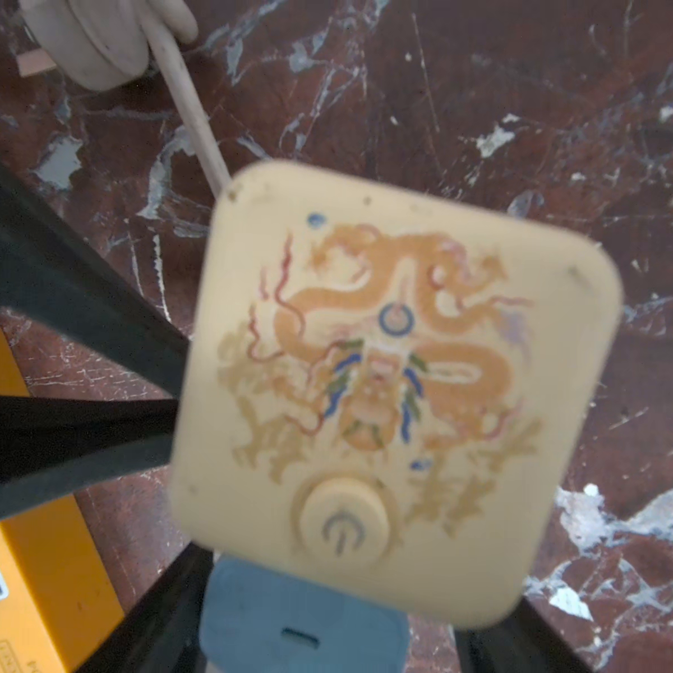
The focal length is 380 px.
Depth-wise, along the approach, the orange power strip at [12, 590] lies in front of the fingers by 21 millimeters.
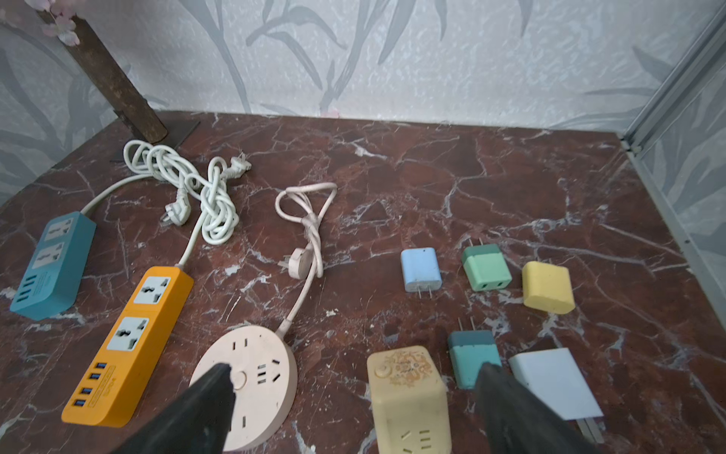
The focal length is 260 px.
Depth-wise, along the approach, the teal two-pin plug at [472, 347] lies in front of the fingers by 113 millimeters.
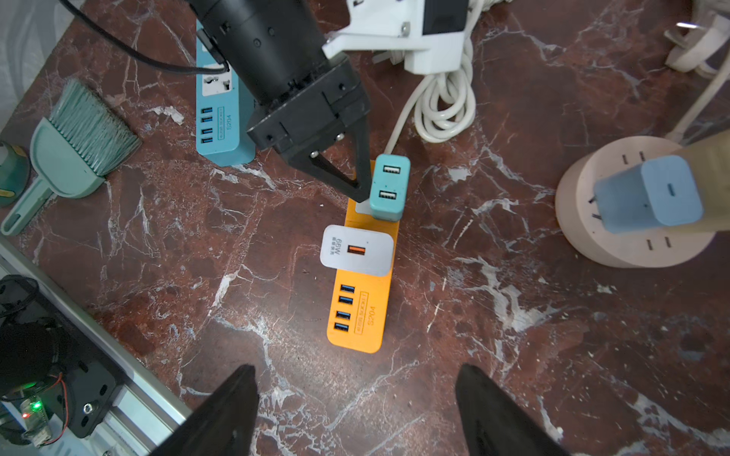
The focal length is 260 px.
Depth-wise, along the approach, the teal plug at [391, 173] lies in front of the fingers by 123 millimeters.
